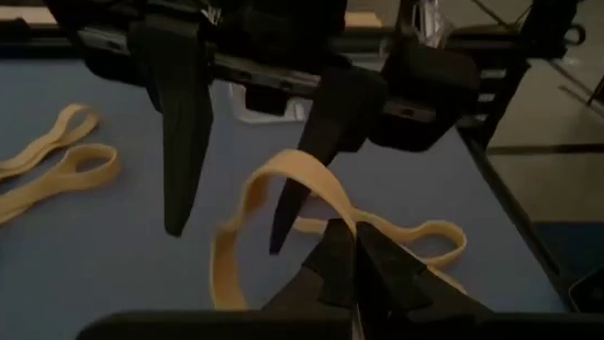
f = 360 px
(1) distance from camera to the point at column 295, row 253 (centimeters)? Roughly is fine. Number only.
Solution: 29
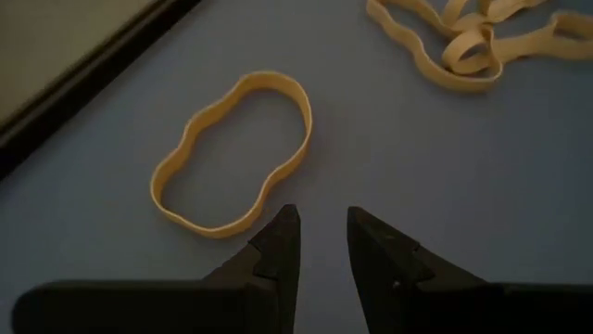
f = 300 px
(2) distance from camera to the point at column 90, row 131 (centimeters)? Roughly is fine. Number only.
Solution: 24
